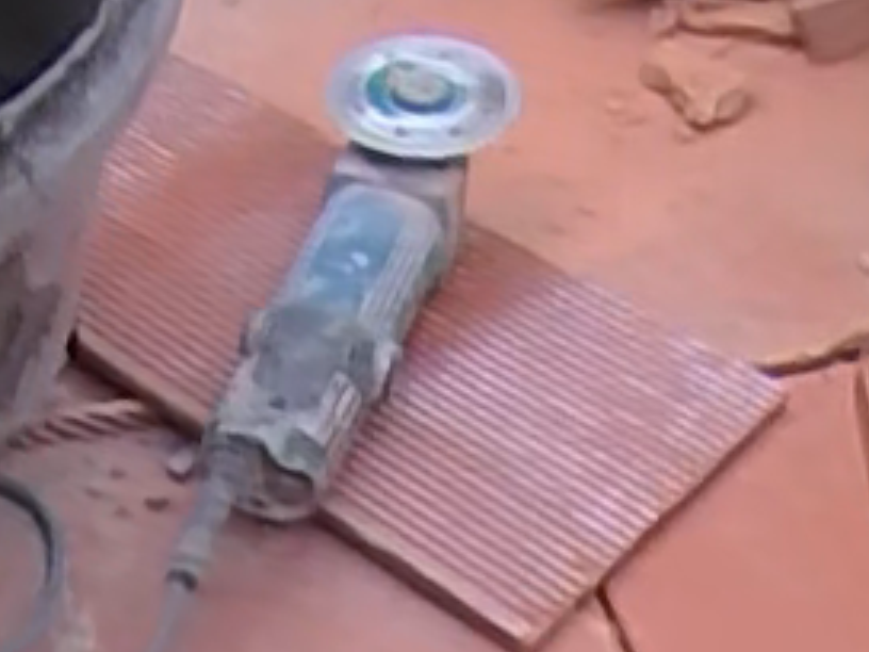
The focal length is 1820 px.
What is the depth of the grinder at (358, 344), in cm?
84.7
